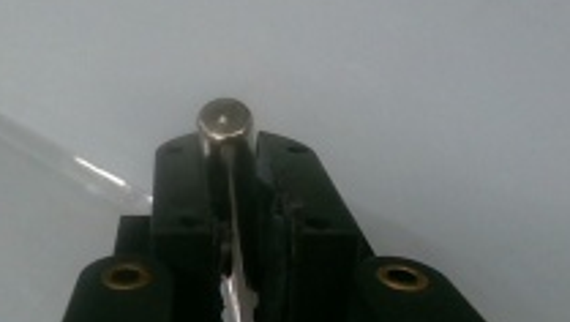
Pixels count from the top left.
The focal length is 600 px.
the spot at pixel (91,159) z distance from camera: 151 mm
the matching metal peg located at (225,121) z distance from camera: 95 mm
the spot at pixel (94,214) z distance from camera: 142 mm
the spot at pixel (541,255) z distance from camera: 136 mm
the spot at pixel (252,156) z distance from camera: 96 mm
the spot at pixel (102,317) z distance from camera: 63 mm
